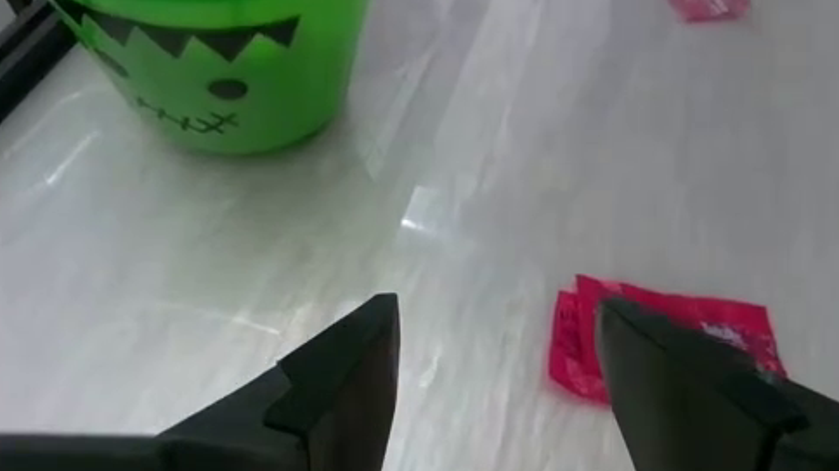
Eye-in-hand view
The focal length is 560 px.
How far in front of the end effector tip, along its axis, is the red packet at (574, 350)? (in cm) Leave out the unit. 13
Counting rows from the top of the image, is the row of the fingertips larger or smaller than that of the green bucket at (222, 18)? larger
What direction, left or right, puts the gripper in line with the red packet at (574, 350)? right
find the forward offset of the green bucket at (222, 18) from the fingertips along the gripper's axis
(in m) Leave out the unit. 0.10
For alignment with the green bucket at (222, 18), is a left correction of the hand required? yes
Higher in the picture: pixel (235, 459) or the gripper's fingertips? the gripper's fingertips
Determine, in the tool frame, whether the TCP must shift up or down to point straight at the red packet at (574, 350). down
